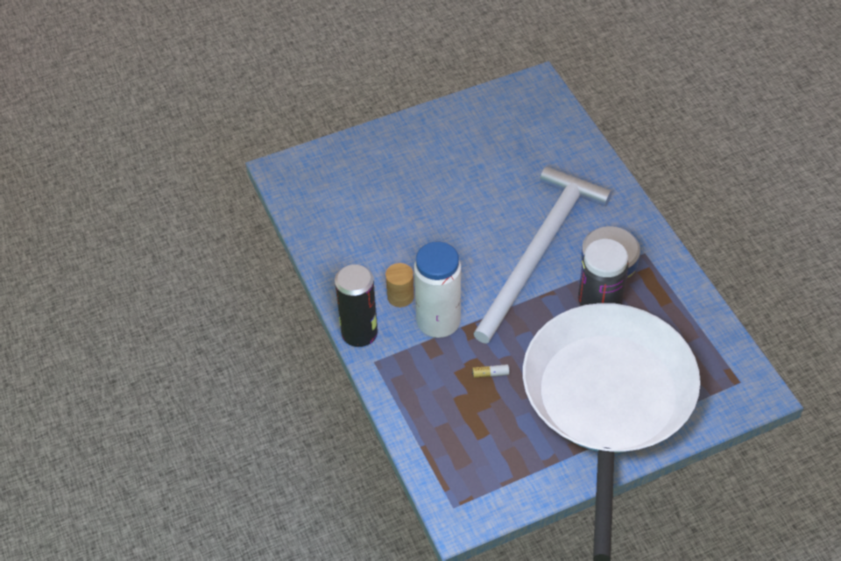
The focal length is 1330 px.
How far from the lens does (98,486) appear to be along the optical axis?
262.7cm

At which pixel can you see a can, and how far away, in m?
(356,305), 1.818 m

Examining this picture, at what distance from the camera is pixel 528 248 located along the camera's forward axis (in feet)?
6.489

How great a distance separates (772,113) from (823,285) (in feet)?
1.706

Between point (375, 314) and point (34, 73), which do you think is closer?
point (375, 314)

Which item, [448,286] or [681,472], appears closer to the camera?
[448,286]

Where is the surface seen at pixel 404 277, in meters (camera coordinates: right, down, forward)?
(-0.023, -0.004, 1.910)

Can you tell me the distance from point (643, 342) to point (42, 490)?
1.334 meters

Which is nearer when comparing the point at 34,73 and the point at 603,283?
the point at 603,283

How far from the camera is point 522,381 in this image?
1862mm

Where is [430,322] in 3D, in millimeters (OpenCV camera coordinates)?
(14, 59, 1878)

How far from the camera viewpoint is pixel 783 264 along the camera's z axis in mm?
2925

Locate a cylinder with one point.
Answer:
(399,285)

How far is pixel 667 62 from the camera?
331.7 cm

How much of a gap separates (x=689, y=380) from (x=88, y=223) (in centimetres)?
168.3

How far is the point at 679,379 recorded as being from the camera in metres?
1.842

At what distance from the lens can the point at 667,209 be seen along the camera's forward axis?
9.930 feet

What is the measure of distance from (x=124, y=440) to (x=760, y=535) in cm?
126.7

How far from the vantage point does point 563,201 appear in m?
2.028
